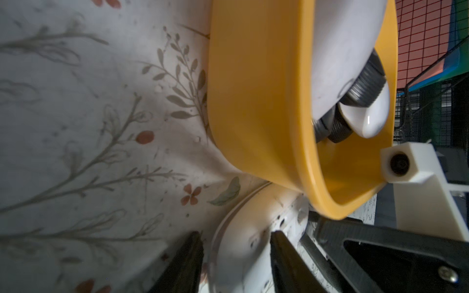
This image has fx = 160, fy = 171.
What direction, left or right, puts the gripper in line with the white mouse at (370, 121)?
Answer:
right
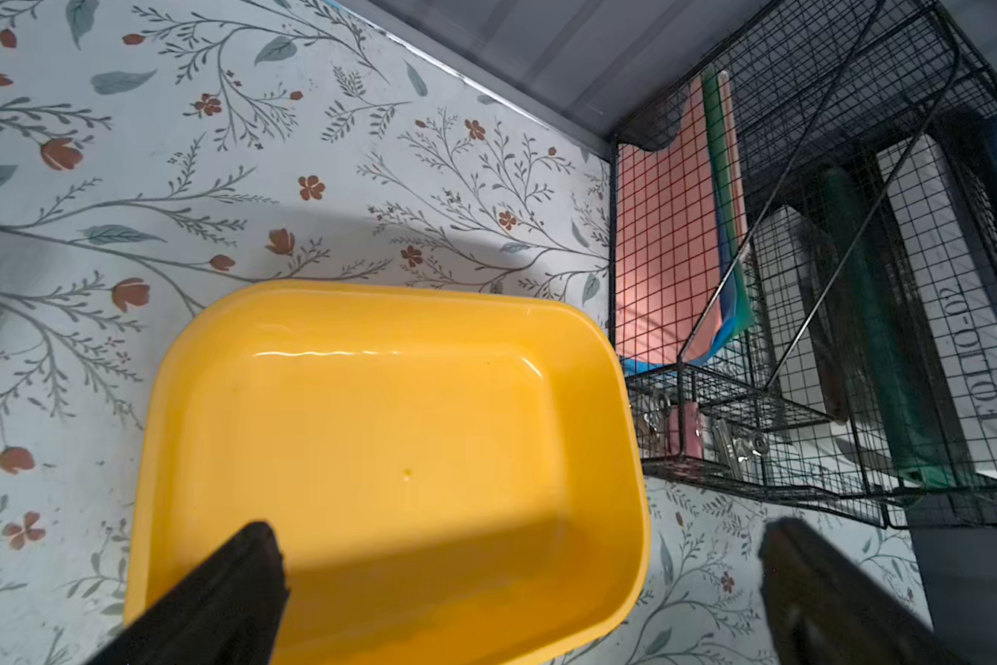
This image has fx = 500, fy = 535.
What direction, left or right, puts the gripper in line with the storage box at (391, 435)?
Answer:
left
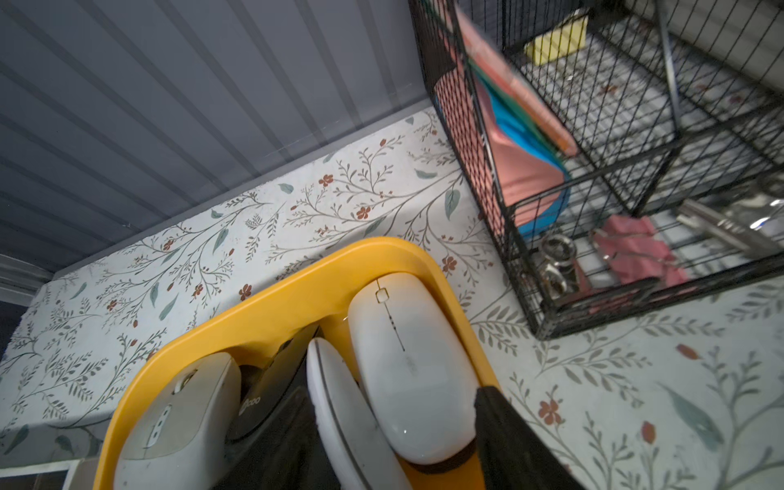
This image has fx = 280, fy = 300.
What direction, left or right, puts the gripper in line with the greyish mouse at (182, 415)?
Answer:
left
